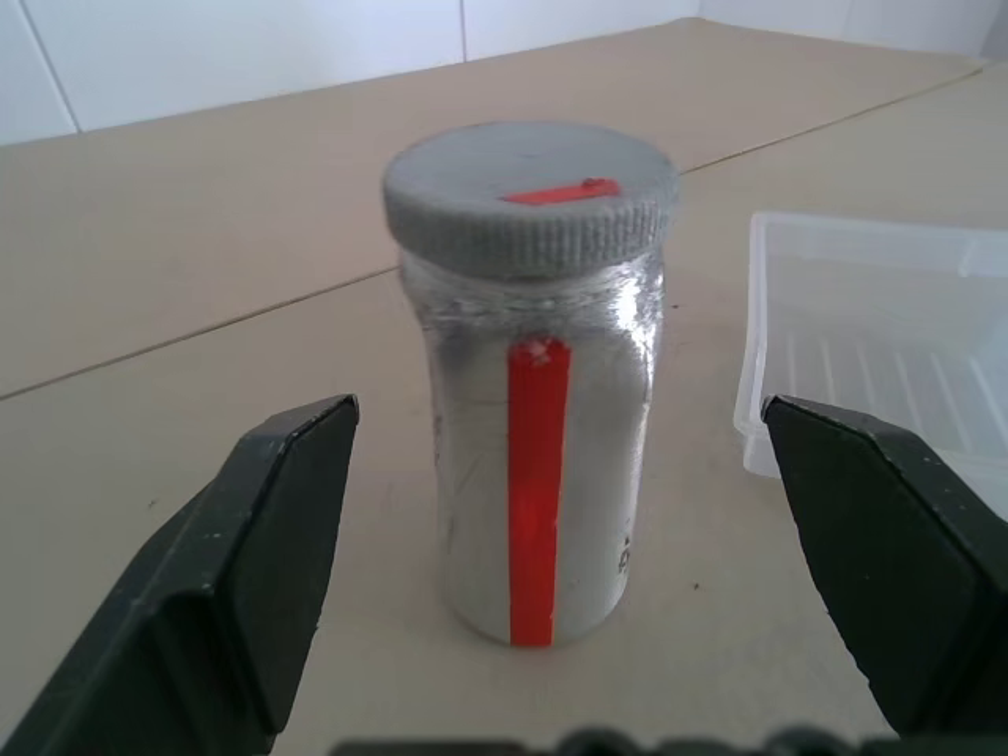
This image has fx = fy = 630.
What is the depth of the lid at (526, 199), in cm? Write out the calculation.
Physical size: about 4.4 cm
Edge pixels: (385, 199), (674, 199)
Size in pixels = 674 - 385 = 289 px
Distance = focal length * physical size / size in pixels = 630 * 4.4 / 289 = 9.6 cm
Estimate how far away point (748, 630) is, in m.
0.151
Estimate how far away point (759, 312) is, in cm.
21.4
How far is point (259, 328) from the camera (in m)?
0.266
